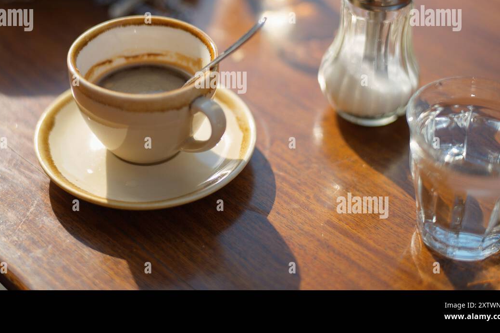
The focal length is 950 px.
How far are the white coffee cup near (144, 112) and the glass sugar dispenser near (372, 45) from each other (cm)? 18.8 centimeters
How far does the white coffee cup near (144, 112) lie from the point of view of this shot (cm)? 60.3 centimeters
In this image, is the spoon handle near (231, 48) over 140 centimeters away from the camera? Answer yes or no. No
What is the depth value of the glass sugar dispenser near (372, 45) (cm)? 69.2 centimeters
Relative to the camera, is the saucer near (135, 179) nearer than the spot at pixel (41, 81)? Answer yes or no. Yes
